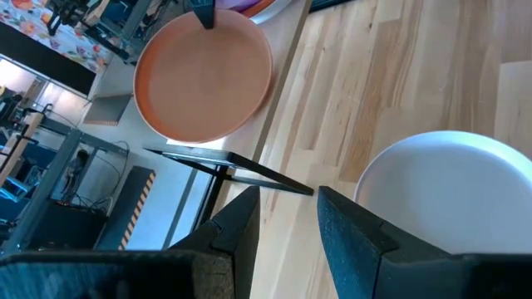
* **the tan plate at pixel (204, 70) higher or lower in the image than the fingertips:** higher
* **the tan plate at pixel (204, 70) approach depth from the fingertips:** 291 mm
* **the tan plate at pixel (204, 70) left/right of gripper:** left
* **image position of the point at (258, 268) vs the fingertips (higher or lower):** lower
